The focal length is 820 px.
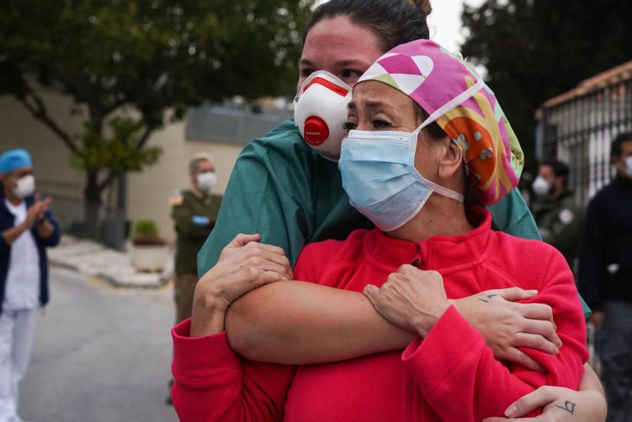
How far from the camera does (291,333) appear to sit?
5.52 ft

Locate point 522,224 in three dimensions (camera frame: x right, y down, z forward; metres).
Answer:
(0.53, 0.04, 2.10)

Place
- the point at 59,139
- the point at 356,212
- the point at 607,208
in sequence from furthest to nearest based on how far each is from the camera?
the point at 59,139 → the point at 607,208 → the point at 356,212

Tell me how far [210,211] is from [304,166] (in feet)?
18.8

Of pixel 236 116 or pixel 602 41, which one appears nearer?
pixel 602 41

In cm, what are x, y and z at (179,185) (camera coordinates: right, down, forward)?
(-517, -96, 3094)

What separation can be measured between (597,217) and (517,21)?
44.7 feet

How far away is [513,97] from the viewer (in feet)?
59.2

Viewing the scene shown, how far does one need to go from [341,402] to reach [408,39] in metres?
0.91

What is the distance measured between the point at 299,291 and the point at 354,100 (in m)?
0.44

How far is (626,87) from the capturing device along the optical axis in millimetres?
7324

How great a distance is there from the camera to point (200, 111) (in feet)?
103

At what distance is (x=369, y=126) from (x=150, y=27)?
20.0 metres

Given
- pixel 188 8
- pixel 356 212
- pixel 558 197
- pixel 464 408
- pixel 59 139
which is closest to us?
pixel 464 408

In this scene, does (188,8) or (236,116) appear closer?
(188,8)

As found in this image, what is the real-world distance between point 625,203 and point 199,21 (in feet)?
55.8

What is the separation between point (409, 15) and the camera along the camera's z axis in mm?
2043

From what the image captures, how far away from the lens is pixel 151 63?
73.4ft

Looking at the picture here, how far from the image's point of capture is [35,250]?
263 inches

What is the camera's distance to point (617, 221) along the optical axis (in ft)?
19.4

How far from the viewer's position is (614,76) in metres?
7.54

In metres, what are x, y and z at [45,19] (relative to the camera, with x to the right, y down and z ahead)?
(-6.89, -4.88, 20.89)

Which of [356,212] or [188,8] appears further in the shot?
[188,8]
